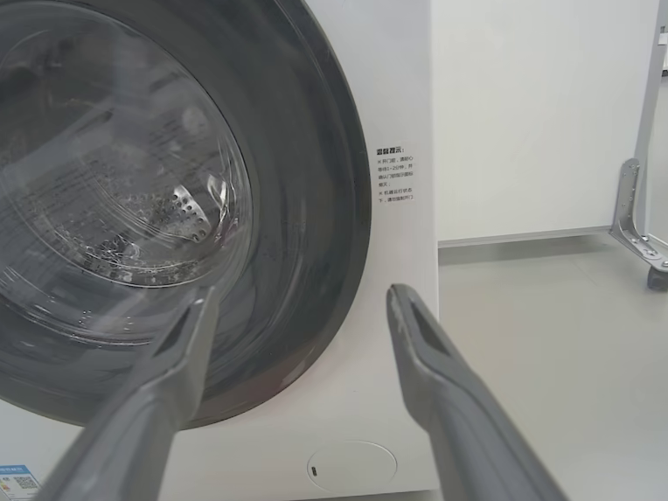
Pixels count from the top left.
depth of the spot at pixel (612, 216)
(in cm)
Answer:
106.3
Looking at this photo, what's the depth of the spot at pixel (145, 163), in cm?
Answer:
39.6
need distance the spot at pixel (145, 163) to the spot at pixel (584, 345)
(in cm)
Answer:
80.7
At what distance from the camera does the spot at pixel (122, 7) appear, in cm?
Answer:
31.0
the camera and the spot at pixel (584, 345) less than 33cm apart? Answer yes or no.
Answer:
no
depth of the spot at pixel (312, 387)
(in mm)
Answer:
467
